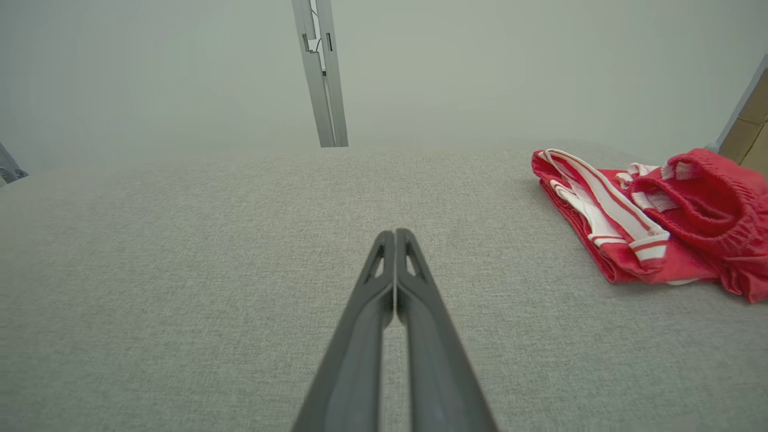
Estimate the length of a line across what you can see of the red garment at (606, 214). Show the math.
Real span ≈ 15.6 cm
Edge pixels: (547, 150), (668, 282)
Span in pixels = √((668 - 547)² + (282 - 150)²) = 179 px
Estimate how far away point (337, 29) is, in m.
0.63
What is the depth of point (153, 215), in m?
0.32
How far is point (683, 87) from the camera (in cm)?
65.2
